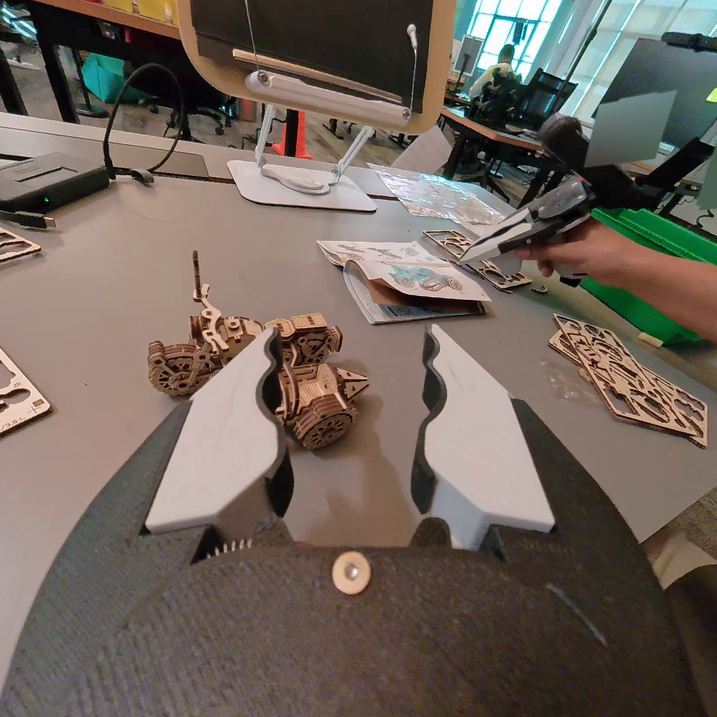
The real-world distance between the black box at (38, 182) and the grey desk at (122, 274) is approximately 0.147 m.
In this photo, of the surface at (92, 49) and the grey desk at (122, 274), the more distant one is the surface at (92, 49).
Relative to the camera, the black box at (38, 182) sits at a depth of 0.311 m.
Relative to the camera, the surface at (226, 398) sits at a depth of 0.090 m.
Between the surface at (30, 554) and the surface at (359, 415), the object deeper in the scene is the surface at (359, 415).
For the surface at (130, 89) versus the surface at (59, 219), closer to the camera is the surface at (59, 219).
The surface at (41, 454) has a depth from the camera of 0.169 m.
